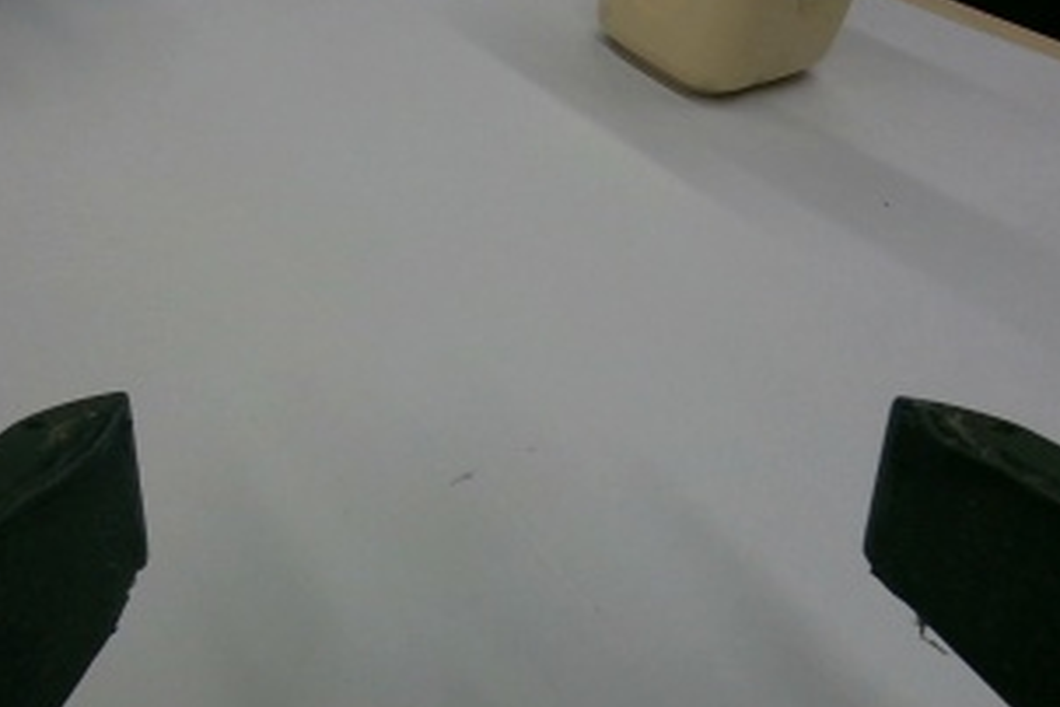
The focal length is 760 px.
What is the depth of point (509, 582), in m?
0.159
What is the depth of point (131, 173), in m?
0.252
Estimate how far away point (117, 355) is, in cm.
19.6
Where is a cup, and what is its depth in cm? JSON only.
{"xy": [729, 19], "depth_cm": 28.1}
